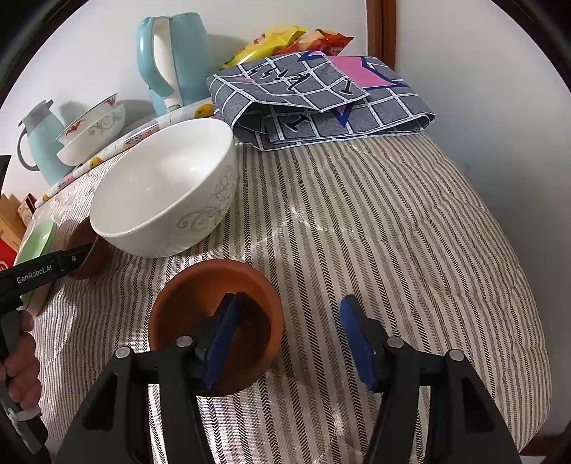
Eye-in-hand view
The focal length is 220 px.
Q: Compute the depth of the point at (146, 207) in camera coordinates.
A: 158 mm
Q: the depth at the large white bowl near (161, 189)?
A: 168 mm
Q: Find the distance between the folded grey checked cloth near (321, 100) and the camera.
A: 213 mm
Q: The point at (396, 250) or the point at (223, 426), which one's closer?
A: the point at (223, 426)
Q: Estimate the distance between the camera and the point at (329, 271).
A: 134 mm
